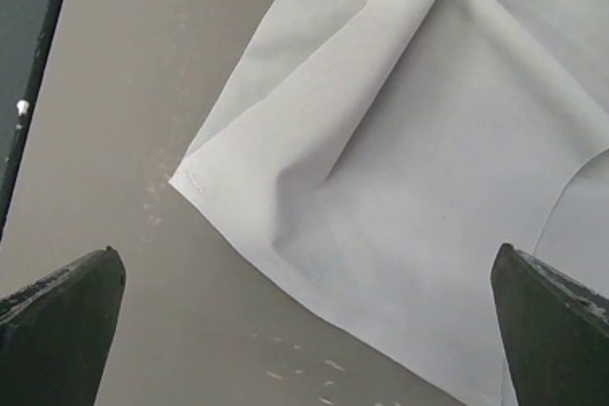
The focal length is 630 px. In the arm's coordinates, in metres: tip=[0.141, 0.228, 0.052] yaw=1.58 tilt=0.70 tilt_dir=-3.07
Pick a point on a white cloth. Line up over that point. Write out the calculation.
White cloth: pixel (550, 29)
Going straight down, the gripper lands at: (315, 222)
Gap right in the picture ≈ 0.067 m
Gap up in the picture ≈ 0.057 m
Picture right, in the arm's axes = (cos(yaw), sin(yaw)) = (cos(1.58), sin(1.58)) = (-0.009, 1.000)
Picture up, in the arm's axes = (-sin(yaw), cos(yaw)) = (-1.000, -0.009)
Move = gap right × picture right + gap up × picture up = 0.067 × (-0.009, 1.000) + 0.057 × (-1.000, -0.009) = (-0.058, 0.066) m
New position = tip + move = (0.141, 0.228) + (-0.058, 0.066) = (0.083, 0.294) m
Distance to move = √((-0.058)² + 0.066²) = 0.088 m
Lined up to begin with (within 0.02 m)? 0.088 ≥ 0.02, so no
